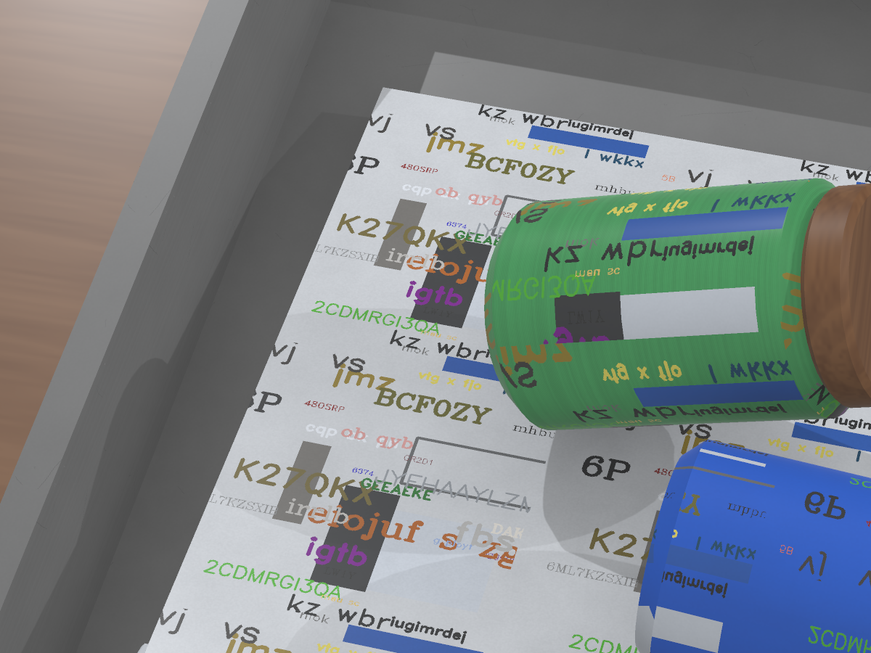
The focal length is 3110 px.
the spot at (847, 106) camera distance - 42.9 in
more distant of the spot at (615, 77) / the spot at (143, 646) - The spot at (615, 77)
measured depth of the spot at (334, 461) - 38.7 in
